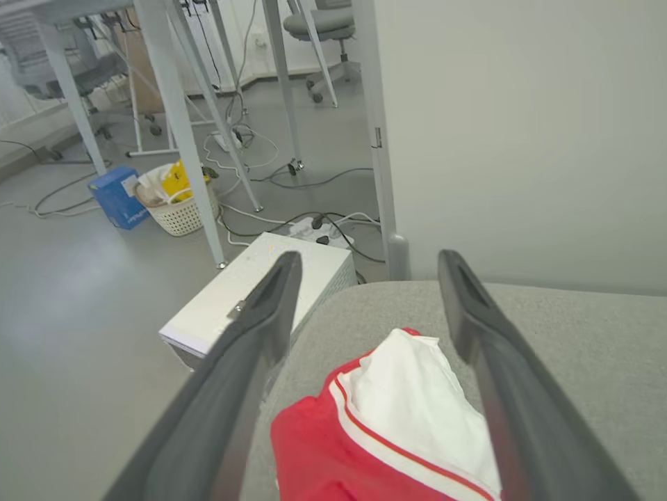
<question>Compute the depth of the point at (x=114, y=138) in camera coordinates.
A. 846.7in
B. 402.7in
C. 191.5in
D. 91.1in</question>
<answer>D</answer>
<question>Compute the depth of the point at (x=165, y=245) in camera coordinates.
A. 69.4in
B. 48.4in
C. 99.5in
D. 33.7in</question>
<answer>B</answer>
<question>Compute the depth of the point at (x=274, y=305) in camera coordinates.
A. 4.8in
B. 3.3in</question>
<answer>B</answer>
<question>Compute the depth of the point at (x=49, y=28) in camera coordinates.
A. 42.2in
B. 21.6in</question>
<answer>A</answer>
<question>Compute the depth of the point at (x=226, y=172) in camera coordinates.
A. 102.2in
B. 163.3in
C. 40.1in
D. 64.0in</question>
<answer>D</answer>
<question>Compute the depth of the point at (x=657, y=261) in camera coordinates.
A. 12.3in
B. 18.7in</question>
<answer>B</answer>
